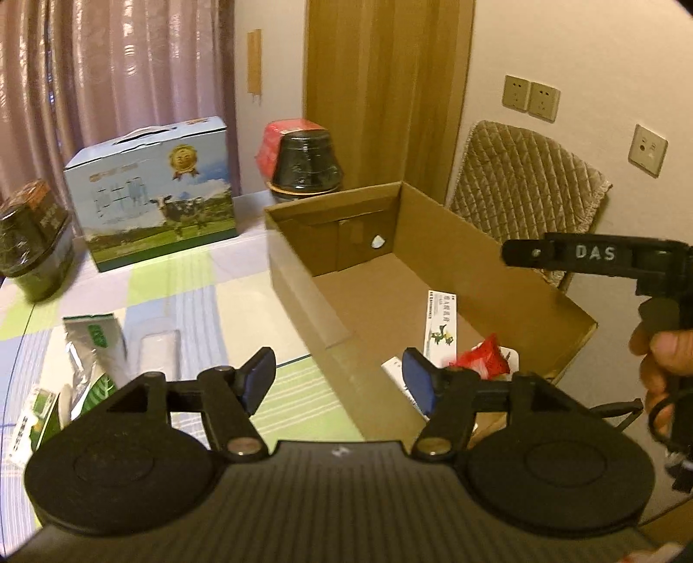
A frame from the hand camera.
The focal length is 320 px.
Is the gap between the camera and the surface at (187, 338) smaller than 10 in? no
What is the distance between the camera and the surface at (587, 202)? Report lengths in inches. ~20.9 in
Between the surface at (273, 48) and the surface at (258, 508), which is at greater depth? the surface at (273, 48)
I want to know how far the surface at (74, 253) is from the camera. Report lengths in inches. ~19.4 in
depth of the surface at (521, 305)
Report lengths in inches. ~12.8 in
